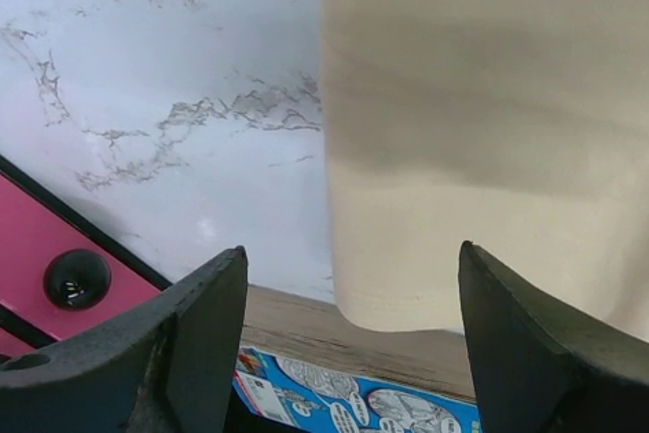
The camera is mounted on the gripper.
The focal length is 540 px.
The blue-covered book is positioned to the gripper's right.
In the photo, the fabric near column 556, row 50 is found to the right of the gripper.
The forward distance from the fingertips along the gripper's pointing direction to the fabric near column 556, row 50 is 1.2 in.
The depth at the blue-covered book is 10.9 in.
